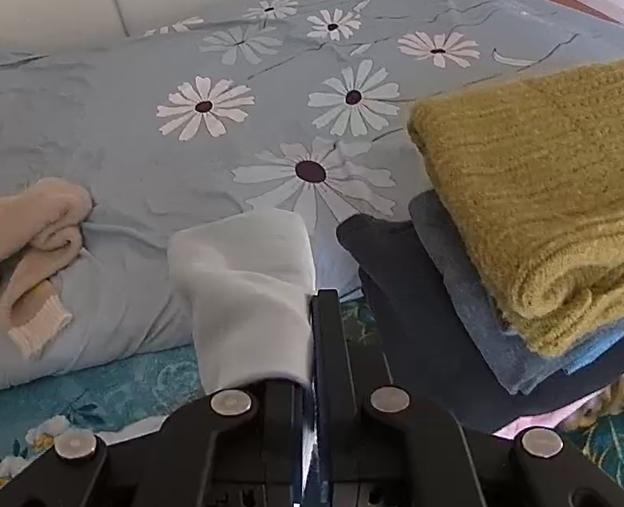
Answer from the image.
- Point to a light blue garment.
- (247, 292)
